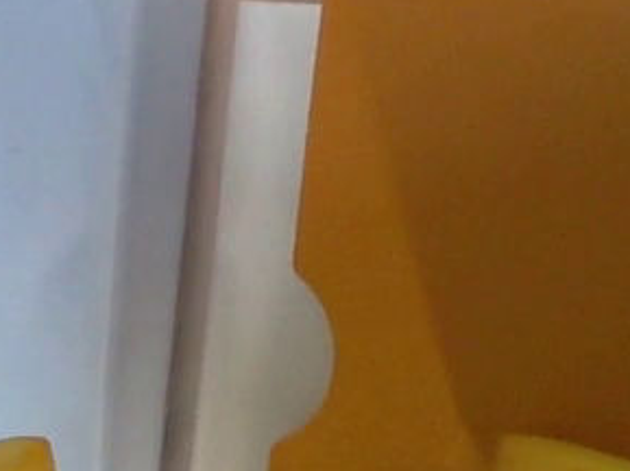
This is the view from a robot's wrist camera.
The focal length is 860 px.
### Distance from the credit cards at [253, 280] to the surface at [354, 88] (cm)?
About 3.1 cm.

### I want to know how far the credit cards at [253, 280] is from the camera. Report lengths in cm.
About 11.7 cm.

### If I'm looking through this camera, how far away is the surface at [354, 88] (cm)?
About 10.0 cm.

### Does the surface at [243, 339] fall at a range of less than 29 cm from the camera? Answer yes or no.
Yes.

### Depth-wise, the surface at [618, 459] or the surface at [55, 177]: which comes first?
The surface at [618, 459].

### What's the depth of the surface at [208, 347] in this frame (cm)?
About 12.0 cm.

